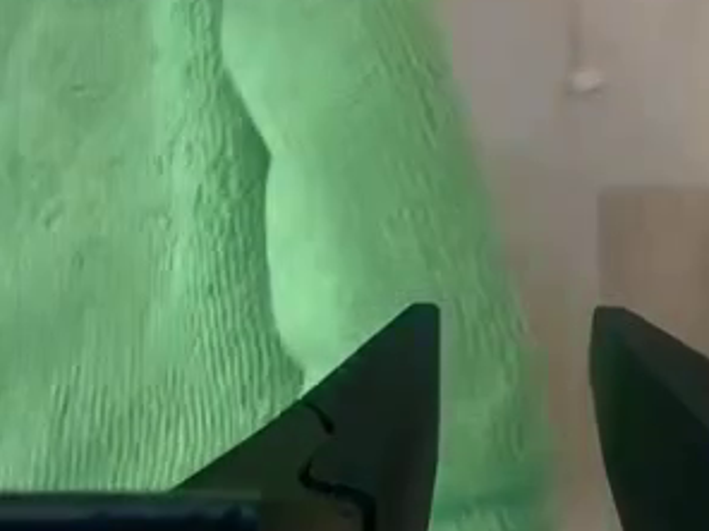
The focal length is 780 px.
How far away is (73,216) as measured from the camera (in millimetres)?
161

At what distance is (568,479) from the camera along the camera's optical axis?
0.14 meters

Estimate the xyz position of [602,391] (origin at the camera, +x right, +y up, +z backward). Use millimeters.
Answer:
(32, -16, -97)

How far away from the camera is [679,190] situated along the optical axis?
0.14 m

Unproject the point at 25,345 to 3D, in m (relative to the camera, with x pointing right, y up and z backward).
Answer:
(-0.063, -0.015, -0.161)

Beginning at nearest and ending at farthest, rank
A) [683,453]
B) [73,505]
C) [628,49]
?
[73,505] → [683,453] → [628,49]

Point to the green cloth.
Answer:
[142, 182]

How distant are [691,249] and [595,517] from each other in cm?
5.3

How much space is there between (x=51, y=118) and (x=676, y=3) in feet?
0.41

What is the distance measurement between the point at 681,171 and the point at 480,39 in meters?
0.05

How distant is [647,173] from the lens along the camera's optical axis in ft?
0.46

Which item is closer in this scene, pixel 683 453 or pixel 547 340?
pixel 683 453

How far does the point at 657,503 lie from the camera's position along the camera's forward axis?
0.08 metres

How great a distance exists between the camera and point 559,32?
14.3cm

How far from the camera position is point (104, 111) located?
16.1cm

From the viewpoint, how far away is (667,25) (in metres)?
0.14

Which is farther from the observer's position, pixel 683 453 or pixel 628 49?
pixel 628 49
